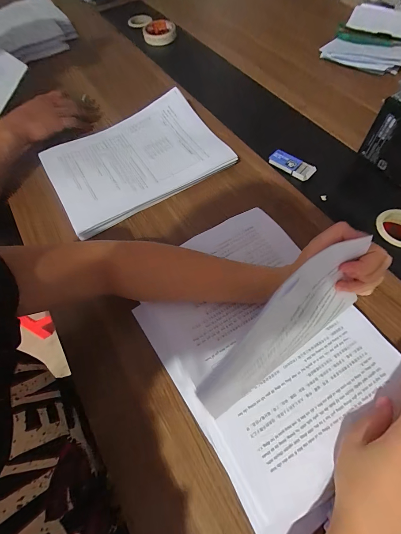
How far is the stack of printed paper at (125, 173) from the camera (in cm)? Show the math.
Edges: (58, 198), (206, 125)
Real span ~ 29.6 cm
Span in pixels = sqrt((206 - 58)**2 + (198 - 125)**2) = 165 px
Focal length ~ 270 px
Depth = focal length * real span / span in pixels = 270 * 29.6 / 165 = 48.4 cm
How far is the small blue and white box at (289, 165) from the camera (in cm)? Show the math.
Edges: (270, 155), (312, 176)
Real span ~ 8.1 cm
Span in pixels = sqrt((312 - 270)**2 + (176 - 155)**2) = 47 px
Depth = focal length * real span / span in pixels = 270 * 8.1 / 47 = 46.5 cm
